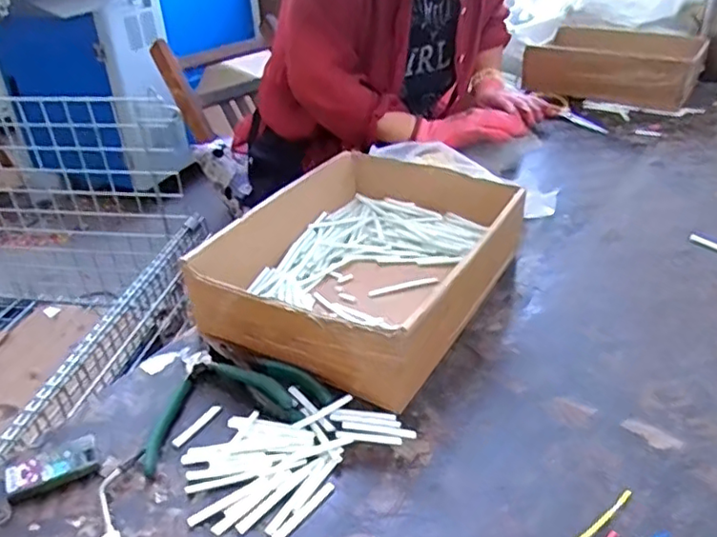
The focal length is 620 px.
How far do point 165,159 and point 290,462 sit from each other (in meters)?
0.959

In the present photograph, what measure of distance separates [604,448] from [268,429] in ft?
0.892

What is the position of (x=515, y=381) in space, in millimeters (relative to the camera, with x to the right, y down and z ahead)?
(143, 103, 565)

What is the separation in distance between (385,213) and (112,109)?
67.1cm

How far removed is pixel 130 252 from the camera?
4.688 feet

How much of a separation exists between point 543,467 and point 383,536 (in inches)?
5.46

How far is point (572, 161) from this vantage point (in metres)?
0.972

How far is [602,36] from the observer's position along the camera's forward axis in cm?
129.6

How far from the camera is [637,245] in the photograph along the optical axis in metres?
0.751

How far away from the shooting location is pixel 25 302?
152.0 cm

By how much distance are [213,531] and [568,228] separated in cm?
56.3

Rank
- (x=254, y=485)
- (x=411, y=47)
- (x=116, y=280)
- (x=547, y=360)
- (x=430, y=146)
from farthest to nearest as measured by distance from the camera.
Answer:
(x=116, y=280) > (x=411, y=47) > (x=430, y=146) > (x=547, y=360) > (x=254, y=485)

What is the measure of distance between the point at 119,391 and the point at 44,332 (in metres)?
0.964

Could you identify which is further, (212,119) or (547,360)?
(212,119)

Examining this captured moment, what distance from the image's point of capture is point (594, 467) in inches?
18.86

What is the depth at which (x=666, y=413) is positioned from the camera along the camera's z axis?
20.56 inches

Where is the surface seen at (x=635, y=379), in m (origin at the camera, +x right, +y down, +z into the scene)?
(0.249, 0.100, 0.557)

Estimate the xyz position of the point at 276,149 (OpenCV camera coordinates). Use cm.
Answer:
(-15.8, -23.2, 120.1)

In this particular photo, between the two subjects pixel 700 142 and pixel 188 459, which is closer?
pixel 188 459

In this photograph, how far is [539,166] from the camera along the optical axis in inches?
37.88

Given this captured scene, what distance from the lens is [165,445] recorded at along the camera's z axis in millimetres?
512

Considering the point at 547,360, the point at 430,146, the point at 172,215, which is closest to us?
the point at 547,360
